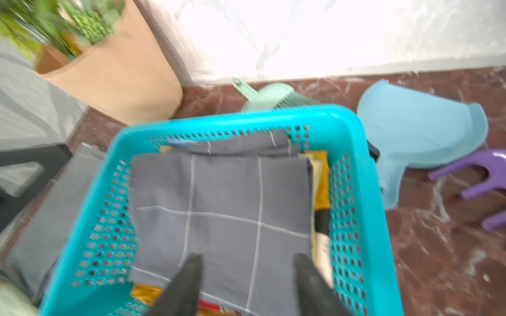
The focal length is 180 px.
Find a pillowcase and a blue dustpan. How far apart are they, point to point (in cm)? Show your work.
Pillowcase: pixel (224, 196), depth ≈ 24.6 cm
Blue dustpan: pixel (419, 128), depth ≈ 26.4 cm
Gap in the image plane ≈ 30.2 cm
Depth gap = 26.4 − 24.6 = 1.8 cm
Distance = √(gap in the image plane² + depth gap²) = √(30.2² + 1.8²) = 30.3 cm
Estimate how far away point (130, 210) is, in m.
0.272
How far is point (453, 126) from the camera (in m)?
0.250
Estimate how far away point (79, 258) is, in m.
0.233
